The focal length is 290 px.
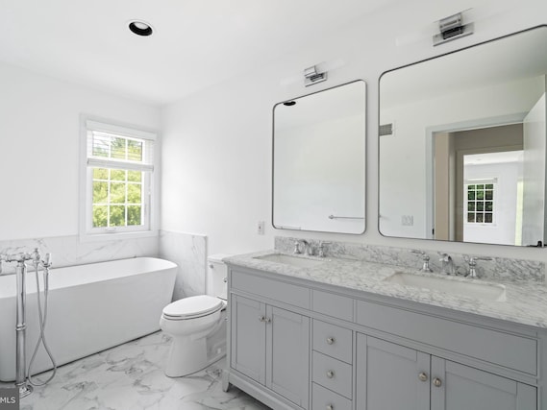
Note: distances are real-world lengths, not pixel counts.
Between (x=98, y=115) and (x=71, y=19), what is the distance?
1.38 metres

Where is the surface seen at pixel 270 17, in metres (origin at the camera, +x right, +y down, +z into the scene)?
(-0.02, -1.27, 1.99)

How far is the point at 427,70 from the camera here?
1.78m

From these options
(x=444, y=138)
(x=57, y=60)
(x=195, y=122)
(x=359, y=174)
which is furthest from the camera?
(x=195, y=122)

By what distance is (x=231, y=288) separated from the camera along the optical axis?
1996 mm

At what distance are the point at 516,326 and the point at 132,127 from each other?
3.77m

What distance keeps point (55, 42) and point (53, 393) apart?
102 inches

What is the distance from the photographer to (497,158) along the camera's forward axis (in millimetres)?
1583

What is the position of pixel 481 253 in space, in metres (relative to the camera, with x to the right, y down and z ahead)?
(1.10, 0.26, 1.62)

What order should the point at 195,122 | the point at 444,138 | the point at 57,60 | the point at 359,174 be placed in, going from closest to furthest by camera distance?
the point at 444,138, the point at 359,174, the point at 57,60, the point at 195,122

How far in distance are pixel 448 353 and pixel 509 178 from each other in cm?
96

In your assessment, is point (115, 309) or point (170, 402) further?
point (115, 309)

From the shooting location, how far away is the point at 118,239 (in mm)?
3377

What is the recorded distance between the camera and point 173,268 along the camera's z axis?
9.90 feet

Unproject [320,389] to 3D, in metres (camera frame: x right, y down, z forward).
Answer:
(0.24, 0.96, 1.54)

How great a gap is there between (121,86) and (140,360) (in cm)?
271

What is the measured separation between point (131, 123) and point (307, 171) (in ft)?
7.89

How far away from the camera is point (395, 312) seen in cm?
132

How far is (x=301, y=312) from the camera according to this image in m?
1.62

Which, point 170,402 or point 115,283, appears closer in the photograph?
point 170,402

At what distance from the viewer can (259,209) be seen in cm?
263

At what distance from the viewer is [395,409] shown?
1.31m
